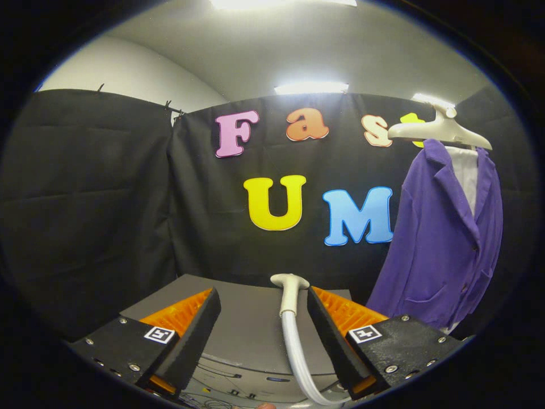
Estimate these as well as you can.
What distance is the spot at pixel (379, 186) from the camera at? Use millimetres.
858 millimetres

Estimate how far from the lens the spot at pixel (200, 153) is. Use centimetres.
96.7 centimetres

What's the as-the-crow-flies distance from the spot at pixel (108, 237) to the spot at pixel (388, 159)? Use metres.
1.451 metres

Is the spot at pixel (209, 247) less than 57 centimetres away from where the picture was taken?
No

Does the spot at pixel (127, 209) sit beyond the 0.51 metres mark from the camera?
Yes

